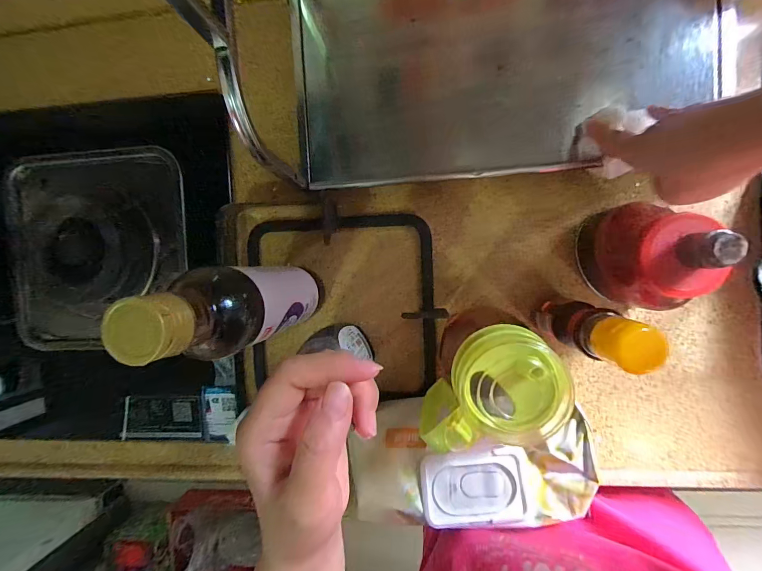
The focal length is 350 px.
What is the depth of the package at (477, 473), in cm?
34.9
